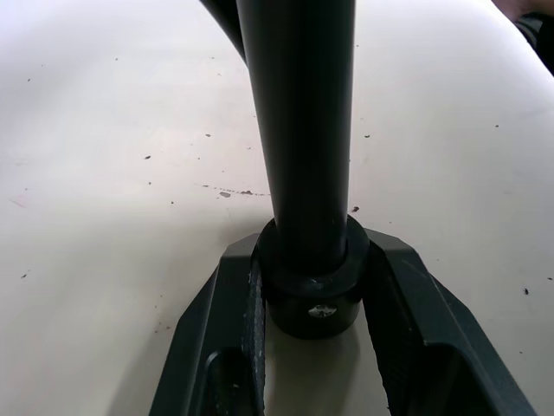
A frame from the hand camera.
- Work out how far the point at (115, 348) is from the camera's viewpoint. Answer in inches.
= 3.7
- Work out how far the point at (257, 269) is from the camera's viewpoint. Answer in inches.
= 2.9
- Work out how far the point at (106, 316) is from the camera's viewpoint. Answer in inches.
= 4.0
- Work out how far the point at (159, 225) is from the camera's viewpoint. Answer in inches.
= 4.8
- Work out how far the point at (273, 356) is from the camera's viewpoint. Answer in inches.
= 3.6
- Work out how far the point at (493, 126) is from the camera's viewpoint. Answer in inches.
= 6.1
